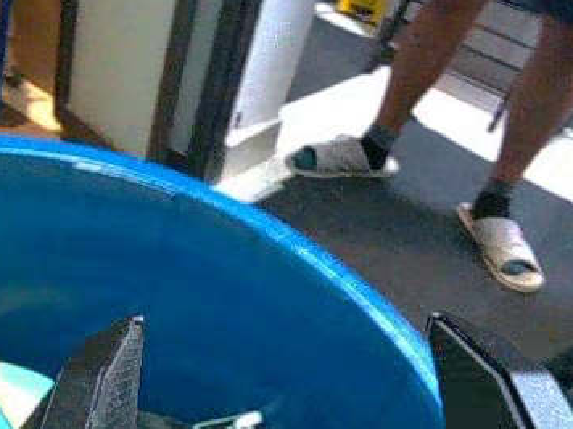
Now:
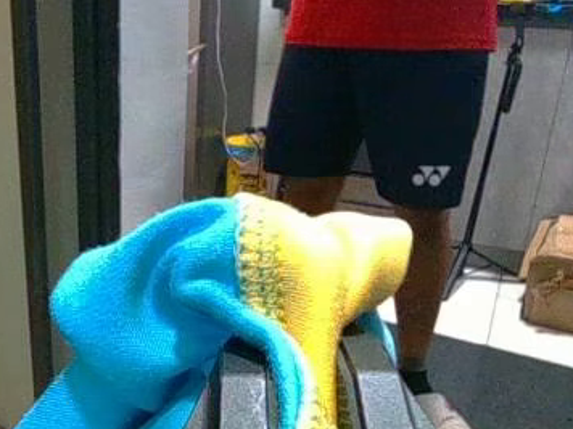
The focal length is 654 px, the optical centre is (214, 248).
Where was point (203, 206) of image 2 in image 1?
moved
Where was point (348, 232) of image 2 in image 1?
moved
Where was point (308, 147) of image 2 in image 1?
out of view
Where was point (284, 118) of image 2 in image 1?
out of view
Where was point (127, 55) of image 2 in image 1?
out of view
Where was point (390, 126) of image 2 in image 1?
out of view
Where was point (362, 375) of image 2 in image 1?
on the gripper
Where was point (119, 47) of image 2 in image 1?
out of view
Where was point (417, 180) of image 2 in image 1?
out of view
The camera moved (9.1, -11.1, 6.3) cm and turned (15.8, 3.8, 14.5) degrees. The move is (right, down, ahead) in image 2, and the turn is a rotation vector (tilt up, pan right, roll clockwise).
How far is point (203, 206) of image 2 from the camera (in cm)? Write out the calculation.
Same point in image 1: it moved, so can't triangulate
Depth by eye ≈ 9.9 cm
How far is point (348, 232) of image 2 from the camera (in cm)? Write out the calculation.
Same point in image 1: it moved, so can't triangulate
Depth by eye ≈ 10.4 cm
